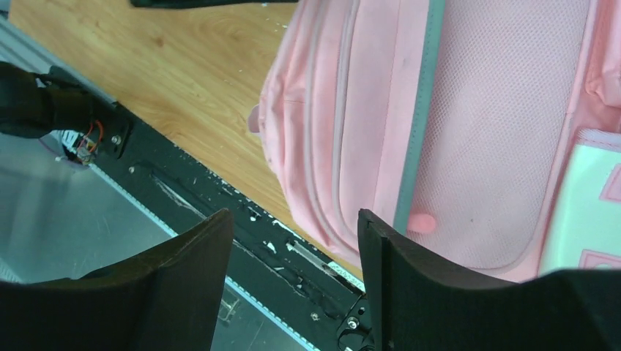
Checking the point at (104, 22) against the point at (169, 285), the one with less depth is the point at (169, 285).
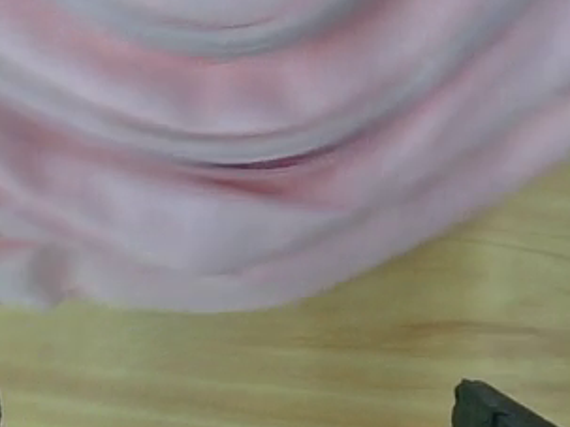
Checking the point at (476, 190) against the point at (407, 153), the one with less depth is the point at (407, 153).
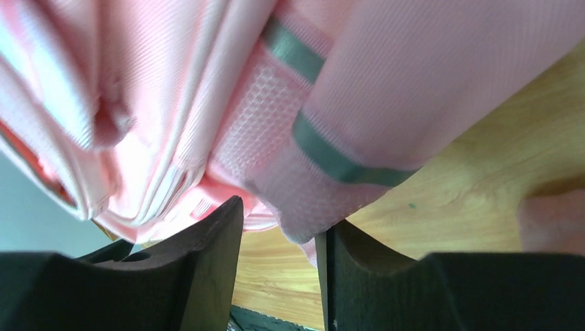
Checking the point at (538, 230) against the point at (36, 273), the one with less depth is the point at (36, 273).
